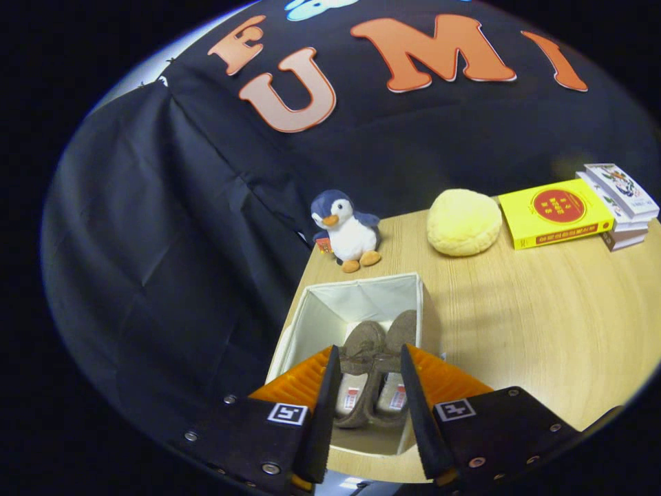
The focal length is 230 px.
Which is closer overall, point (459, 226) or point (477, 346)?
point (477, 346)

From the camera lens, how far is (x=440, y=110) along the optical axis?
0.41 metres

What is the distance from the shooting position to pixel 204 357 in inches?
24.18

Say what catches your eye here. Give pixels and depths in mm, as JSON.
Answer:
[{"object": "storage box", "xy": [361, 292], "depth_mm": 326}]

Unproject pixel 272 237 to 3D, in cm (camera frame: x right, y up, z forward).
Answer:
(-25.2, 5.3, 95.4)

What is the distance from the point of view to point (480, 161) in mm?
469

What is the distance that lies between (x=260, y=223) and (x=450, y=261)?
2.456ft

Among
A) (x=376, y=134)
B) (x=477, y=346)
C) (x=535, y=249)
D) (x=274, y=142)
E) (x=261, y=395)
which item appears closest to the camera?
(x=261, y=395)

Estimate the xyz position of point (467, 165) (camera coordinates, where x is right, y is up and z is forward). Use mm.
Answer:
(362, 267, 496)

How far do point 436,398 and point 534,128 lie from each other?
0.68 meters

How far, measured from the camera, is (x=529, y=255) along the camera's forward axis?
322mm

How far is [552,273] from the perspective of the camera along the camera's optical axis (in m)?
0.27

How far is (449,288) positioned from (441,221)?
154 mm

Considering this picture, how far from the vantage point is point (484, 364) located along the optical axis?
248 mm

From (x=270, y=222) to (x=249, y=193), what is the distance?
6.50 inches

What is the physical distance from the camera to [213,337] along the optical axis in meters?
0.68

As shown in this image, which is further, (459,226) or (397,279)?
(459,226)

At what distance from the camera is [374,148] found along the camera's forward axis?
58.6 centimetres
